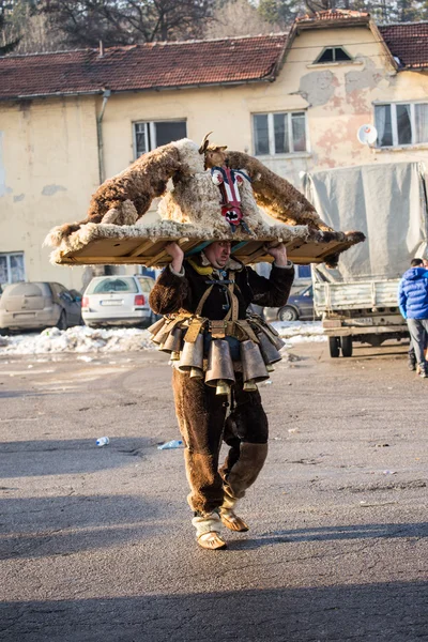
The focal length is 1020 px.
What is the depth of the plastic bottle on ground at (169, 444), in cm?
998.4
